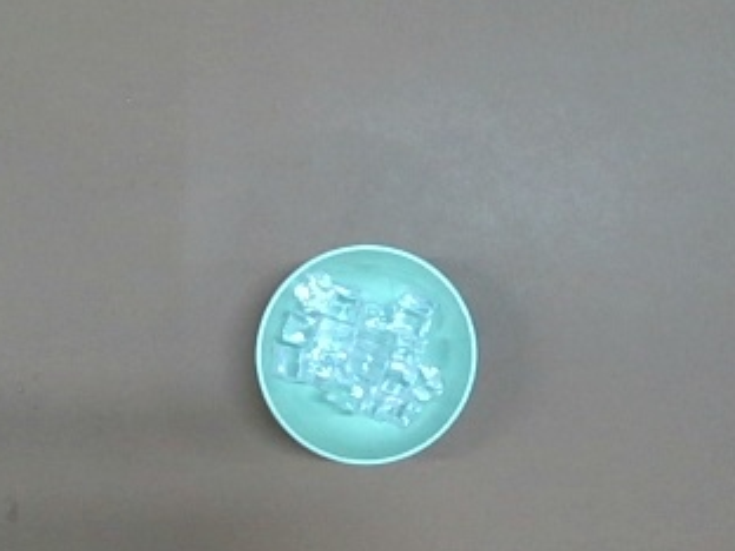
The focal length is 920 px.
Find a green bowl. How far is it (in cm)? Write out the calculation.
Pixel: (272, 354)
Edges: (257, 355), (479, 355)
Span in pixels = 479 − 257 = 222 px
Real span ≈ 13.8 cm
Depth = focal length × real span ÷ span in pixels = 920 × 13.8 ÷ 222 = 57.2 cm
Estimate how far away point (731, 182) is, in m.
0.60
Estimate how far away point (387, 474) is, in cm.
62.0
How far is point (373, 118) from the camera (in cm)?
59.3
